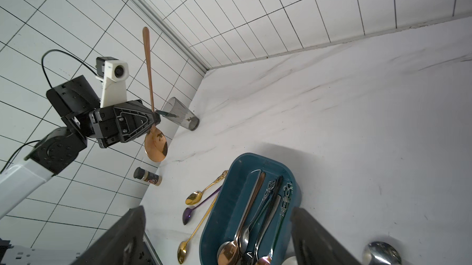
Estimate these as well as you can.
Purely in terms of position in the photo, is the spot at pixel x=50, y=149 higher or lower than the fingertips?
Higher.
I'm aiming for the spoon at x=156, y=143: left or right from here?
Left.
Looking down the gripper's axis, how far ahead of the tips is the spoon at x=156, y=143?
Roughly 186 millimetres.
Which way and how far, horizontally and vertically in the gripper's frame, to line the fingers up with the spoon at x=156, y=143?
Left by 104 millimetres, down by 84 millimetres.
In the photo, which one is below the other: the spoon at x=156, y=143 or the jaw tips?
The jaw tips.
